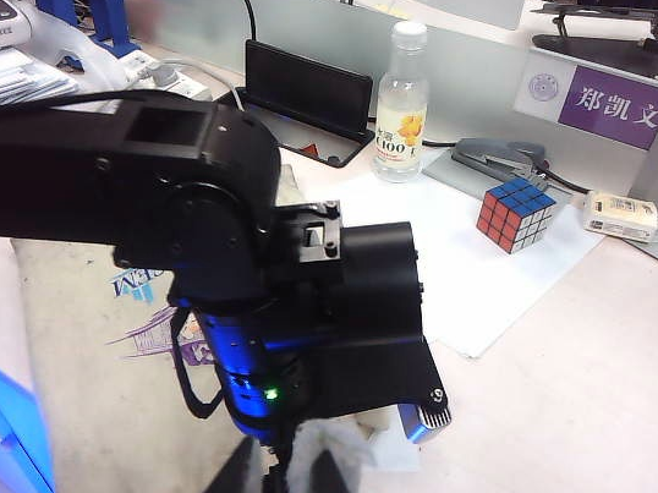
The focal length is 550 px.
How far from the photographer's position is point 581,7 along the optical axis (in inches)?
38.66

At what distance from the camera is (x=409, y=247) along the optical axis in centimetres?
24.8

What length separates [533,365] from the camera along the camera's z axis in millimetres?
545

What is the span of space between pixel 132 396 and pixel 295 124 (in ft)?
1.656

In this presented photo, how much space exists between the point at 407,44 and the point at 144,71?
1.443ft

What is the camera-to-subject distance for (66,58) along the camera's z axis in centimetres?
92.6

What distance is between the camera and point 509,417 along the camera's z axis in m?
0.504

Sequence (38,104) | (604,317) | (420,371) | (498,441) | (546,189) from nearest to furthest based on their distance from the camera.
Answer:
(38,104)
(420,371)
(498,441)
(604,317)
(546,189)

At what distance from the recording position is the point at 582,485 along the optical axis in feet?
1.511

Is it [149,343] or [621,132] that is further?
[621,132]

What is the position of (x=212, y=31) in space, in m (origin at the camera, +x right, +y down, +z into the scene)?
(-0.204, -0.377, 0.966)

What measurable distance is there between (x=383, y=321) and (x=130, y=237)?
115 mm

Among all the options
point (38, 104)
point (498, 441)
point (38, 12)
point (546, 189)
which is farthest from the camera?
point (38, 12)

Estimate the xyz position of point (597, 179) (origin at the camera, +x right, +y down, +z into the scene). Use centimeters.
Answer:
(35.8, -9.0, 73.7)

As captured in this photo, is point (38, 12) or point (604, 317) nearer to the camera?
point (604, 317)

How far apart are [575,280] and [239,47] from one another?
662 mm

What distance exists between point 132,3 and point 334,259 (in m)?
0.994

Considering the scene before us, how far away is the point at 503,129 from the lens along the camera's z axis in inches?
30.30

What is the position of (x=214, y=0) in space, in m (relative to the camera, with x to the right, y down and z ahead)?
(-0.191, -0.410, 0.920)

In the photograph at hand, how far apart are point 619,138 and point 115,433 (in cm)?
65.1

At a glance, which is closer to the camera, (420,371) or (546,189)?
(420,371)

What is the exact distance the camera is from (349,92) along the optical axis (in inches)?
32.48

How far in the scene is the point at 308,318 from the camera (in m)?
0.254
